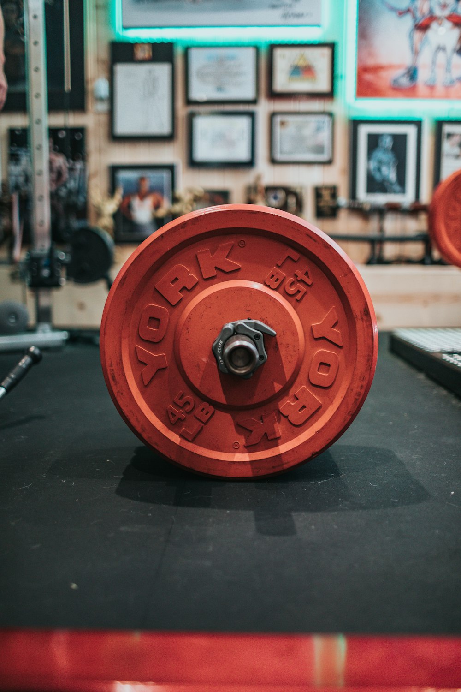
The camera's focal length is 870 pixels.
> What's the framed photo of man at (386, 161)'s width?
1. 0.25 m
2. 0.18 m
3. 0.50 m
4. 0.36 m
4. 0.36 m
> What's the black picture frame at (142, 91)'s width?
1. 0.33 m
2. 0.08 m
3. 0.16 m
1. 0.33 m
> What's the length of the vector from the framed photo of man at (386, 161) to the black picture frame at (142, 91)?
1. 1.31 m
2. 2.44 m
1. 1.31 m
> Along its longest axis, how long is the black picture frame at (142, 91)?
1. 0.72 m
2. 0.34 m
3. 0.24 m
4. 0.50 m
4. 0.50 m
